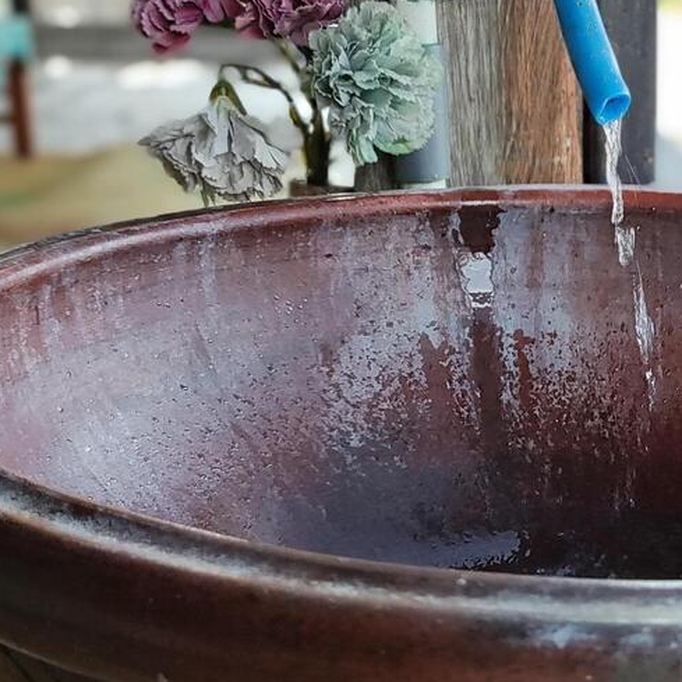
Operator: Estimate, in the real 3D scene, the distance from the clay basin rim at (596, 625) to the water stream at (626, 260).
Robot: 0.399 metres
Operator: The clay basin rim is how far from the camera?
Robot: 0.466 metres
